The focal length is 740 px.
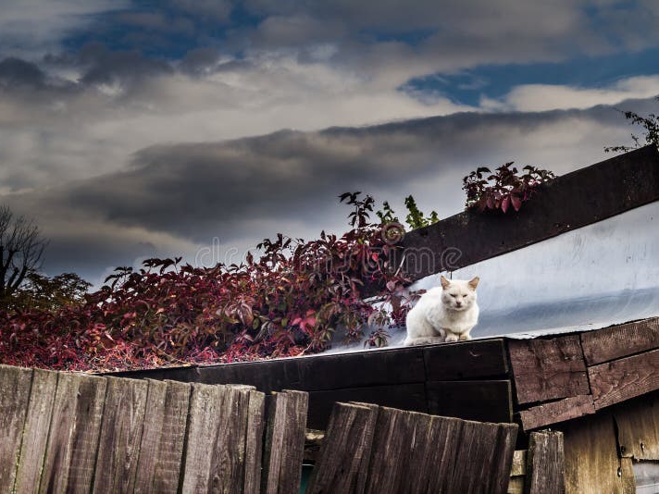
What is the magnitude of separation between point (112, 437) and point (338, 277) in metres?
5.75

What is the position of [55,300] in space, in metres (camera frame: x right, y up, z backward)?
(-4.83, -0.94, -13.05)

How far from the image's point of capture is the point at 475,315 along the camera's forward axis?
18.4ft

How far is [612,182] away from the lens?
6.41 meters

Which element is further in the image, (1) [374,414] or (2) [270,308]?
(2) [270,308]

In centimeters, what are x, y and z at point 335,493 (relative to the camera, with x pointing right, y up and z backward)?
(2, -96, -287)

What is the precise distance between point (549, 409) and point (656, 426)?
5.42 feet

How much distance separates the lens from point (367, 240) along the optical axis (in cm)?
785

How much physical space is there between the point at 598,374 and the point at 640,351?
59 cm

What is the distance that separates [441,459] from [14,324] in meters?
6.43

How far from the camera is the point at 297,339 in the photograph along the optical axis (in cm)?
813

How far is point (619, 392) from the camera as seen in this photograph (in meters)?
4.79

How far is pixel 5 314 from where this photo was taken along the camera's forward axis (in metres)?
8.65

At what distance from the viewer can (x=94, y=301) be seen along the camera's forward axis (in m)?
8.53

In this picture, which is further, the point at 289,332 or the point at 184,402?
the point at 289,332

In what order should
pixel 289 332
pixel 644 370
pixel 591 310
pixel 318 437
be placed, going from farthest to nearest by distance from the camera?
1. pixel 289 332
2. pixel 591 310
3. pixel 644 370
4. pixel 318 437

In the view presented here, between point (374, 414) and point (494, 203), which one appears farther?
point (494, 203)

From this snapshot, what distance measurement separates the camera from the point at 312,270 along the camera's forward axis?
8.04 meters

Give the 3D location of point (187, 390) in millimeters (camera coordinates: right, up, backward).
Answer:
(-468, -474, -2441)

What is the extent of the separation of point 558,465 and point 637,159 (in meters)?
3.36

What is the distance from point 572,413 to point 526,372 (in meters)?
0.57

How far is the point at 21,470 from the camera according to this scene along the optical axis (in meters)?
2.09

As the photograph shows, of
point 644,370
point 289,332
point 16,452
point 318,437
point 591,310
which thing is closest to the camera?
point 16,452
